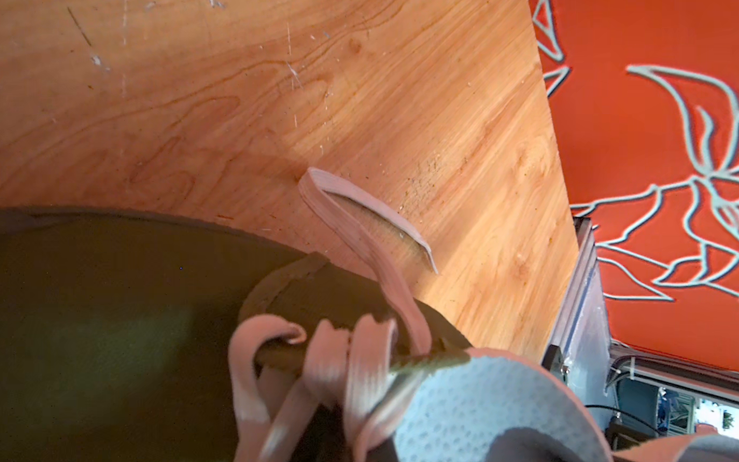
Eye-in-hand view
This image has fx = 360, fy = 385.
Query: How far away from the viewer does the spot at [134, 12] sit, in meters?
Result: 0.124 m
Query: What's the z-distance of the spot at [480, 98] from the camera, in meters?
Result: 0.309 m
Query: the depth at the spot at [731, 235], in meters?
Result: 0.480 m
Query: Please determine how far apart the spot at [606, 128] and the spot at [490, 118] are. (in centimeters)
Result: 26.7 cm
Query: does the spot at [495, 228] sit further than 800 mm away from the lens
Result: No
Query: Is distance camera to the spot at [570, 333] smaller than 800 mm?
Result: Yes
